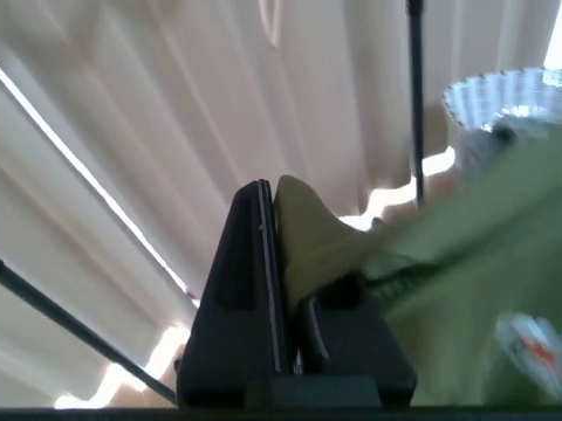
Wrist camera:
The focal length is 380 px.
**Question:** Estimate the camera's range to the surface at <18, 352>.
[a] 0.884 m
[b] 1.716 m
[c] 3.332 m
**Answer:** a

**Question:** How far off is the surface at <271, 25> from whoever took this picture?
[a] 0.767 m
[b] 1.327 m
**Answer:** a

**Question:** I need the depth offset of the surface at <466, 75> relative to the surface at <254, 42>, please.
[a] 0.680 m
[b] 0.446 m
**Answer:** b

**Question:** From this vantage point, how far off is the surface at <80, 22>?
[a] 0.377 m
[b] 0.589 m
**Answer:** b

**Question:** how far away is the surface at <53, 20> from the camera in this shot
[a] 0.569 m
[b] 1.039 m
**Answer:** a

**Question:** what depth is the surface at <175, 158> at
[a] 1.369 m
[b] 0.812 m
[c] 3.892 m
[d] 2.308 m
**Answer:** b

